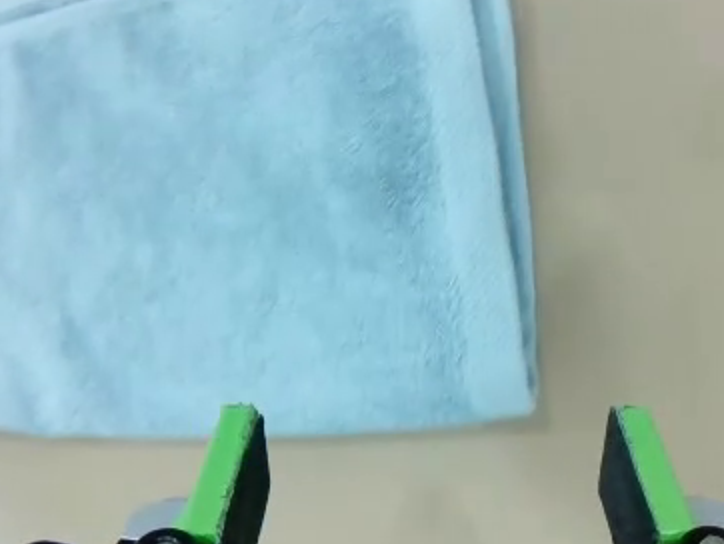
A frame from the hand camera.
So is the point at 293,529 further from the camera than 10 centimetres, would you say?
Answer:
yes
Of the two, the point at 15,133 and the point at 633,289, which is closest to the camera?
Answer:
the point at 633,289
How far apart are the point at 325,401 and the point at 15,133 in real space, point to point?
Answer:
approximately 16.0 centimetres
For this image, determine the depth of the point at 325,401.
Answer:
approximately 25.4 centimetres
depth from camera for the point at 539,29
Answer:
approximately 21.5 centimetres
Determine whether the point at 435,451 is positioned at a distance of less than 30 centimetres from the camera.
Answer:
yes
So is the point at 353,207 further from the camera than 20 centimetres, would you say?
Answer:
yes
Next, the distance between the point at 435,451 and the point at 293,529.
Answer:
approximately 6.8 centimetres
